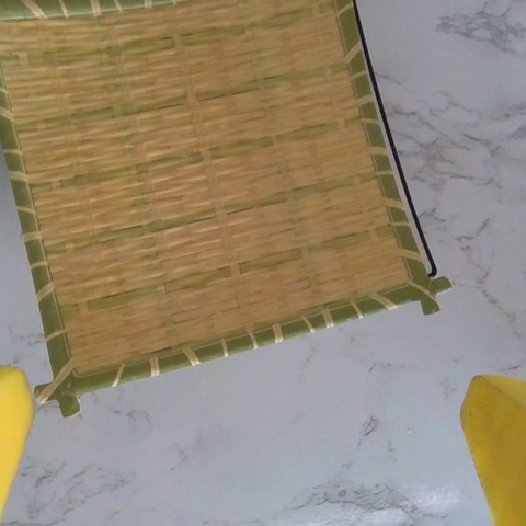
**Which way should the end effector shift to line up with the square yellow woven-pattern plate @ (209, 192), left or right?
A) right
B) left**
B)

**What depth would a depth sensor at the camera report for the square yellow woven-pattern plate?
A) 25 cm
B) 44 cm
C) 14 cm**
A)

